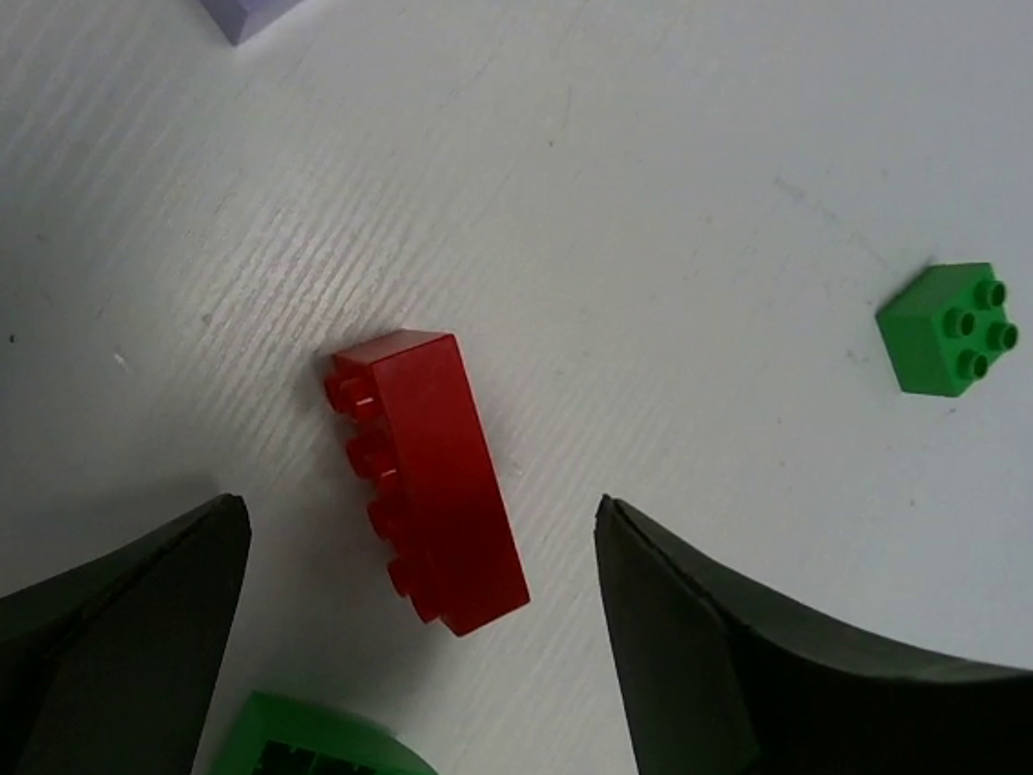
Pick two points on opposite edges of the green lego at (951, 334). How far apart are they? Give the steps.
Physical size ≈ 4.1 cm
Edge pixels: (928, 269), (970, 386)
Size in the image = √((970 − 928)² + (386 − 269)²) = 124 px
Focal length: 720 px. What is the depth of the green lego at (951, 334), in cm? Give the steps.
Depth = focal length × physical size ÷ size in the image = 720 × 4.1 ÷ 124 = 23.8 cm
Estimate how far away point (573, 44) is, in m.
0.177
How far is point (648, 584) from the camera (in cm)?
11.1
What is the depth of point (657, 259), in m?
0.196
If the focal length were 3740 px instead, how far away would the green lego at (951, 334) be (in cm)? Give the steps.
Depth = focal length × physical size ÷ size in the image = 3740 × 4.1 ÷ 124 = 123.7 cm
